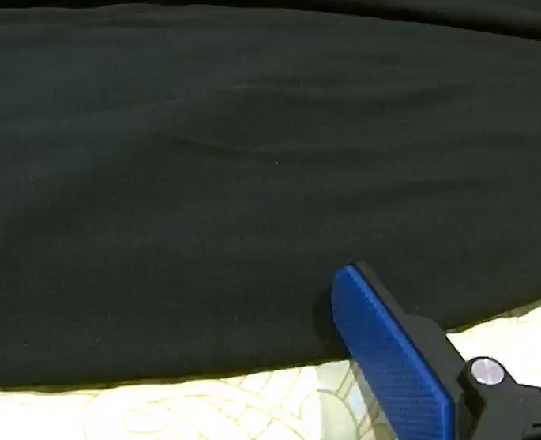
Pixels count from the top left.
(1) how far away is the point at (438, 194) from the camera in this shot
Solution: 6.0 inches
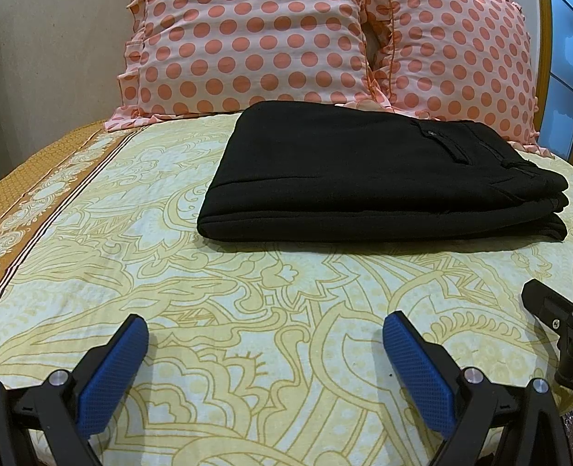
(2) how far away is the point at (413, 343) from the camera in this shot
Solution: 3.4 inches
